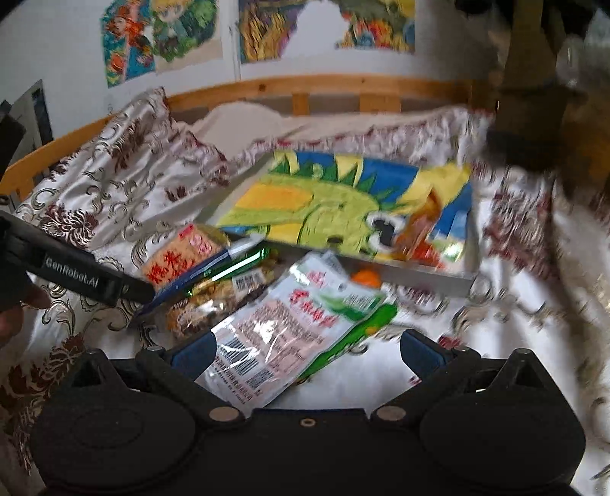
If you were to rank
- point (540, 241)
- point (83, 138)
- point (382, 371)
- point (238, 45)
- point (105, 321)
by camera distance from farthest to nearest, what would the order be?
point (238, 45), point (83, 138), point (540, 241), point (105, 321), point (382, 371)

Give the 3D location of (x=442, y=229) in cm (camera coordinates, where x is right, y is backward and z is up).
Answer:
(17.9, -35.1, 4.5)

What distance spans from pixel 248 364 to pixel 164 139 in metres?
0.655

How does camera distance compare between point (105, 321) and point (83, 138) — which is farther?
point (83, 138)

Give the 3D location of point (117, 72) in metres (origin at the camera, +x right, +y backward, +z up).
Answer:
(-0.716, -0.702, 0.717)

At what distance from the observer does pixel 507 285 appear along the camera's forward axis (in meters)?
0.271

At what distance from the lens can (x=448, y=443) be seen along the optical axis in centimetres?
4.3

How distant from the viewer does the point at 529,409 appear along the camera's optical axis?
1.79 inches

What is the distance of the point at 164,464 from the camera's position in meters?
0.036

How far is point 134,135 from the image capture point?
1.793 feet

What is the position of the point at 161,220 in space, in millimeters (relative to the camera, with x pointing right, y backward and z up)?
(-234, -408, 69)

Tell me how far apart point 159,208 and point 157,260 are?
17.9 cm

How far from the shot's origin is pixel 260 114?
692mm

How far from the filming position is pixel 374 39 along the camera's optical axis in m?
0.625

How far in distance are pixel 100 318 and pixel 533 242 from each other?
1.746 feet

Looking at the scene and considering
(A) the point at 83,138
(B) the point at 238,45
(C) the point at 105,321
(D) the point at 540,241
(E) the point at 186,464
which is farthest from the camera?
(B) the point at 238,45

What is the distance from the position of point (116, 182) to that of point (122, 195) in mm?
37

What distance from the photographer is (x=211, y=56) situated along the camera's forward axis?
2.261ft

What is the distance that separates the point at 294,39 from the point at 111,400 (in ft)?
3.019

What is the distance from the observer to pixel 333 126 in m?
0.662

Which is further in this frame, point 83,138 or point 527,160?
point 83,138

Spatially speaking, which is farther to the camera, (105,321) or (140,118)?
(140,118)

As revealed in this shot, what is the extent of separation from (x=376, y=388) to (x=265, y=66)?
88.2 centimetres
